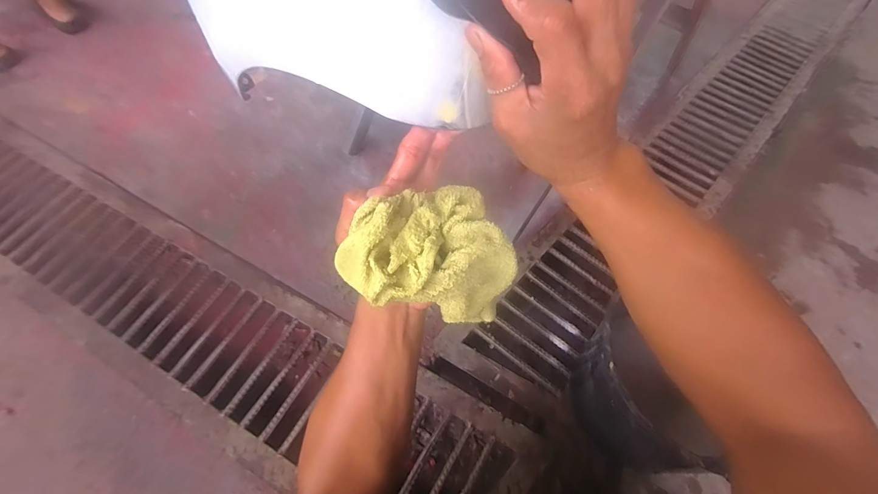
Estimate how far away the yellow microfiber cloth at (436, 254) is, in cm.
28.2
